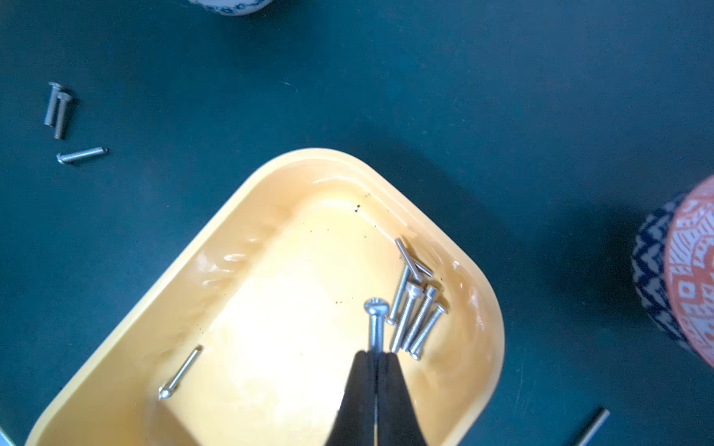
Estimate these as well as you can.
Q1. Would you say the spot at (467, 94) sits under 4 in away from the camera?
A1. No.

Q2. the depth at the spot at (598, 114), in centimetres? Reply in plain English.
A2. The spot at (598, 114) appears at a camera distance of 20.7 cm.

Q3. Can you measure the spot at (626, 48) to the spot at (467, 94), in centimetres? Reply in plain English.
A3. From the spot at (626, 48) to the spot at (467, 94) it is 14.4 cm.

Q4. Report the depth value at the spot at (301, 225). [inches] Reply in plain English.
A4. The spot at (301, 225) has a depth from the camera of 8.2 in.

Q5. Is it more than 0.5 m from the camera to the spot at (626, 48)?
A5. No.

